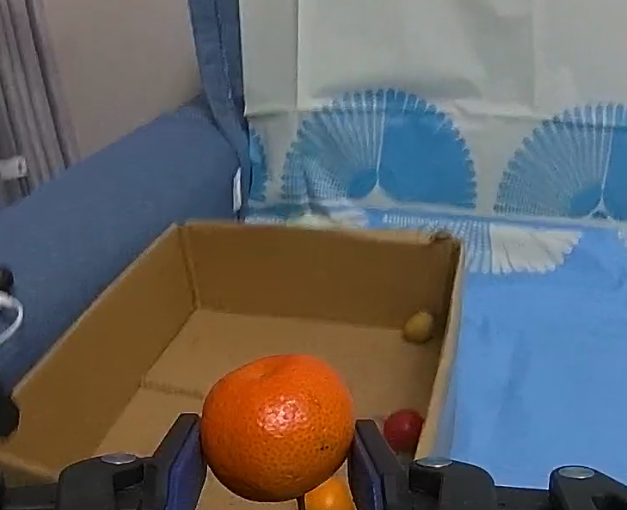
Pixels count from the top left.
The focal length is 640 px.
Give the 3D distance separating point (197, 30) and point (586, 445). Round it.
72 centimetres

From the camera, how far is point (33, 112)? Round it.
112 centimetres

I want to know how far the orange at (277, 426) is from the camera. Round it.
12 centimetres

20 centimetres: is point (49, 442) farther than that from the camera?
yes

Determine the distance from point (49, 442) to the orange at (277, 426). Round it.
38 centimetres

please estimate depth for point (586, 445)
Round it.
48 centimetres

